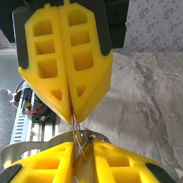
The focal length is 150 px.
[request] Which is the more faraway one, the surface at column 42, row 13 or the surface at column 121, row 72?
[reply] surface at column 121, row 72
[request] Less than 400 mm between the lens and the surface at column 125, row 61?
[reply] No
[request] what depth is the surface at column 176, row 135 at
(in millimetres) Number only.
[reply] 447
[request] how far is it the surface at column 121, row 72 to the key at column 79, row 145
(in millimetres) Number only.
[reply] 558
[request] Could you estimate how far the key at column 79, row 145 is from the camera (millimetres)? Number only.
[reply] 88
[request] Find the distance between the surface at column 89, row 77 and the camera. (in millimetres) Number only.
[reply] 75
[request] What's the depth to the surface at column 52, row 23 (millimetres)? Number only.
[reply] 80
[request] What's the distance from my viewpoint to the surface at column 13, row 15 (millimetres)? Number only.
[reply] 82
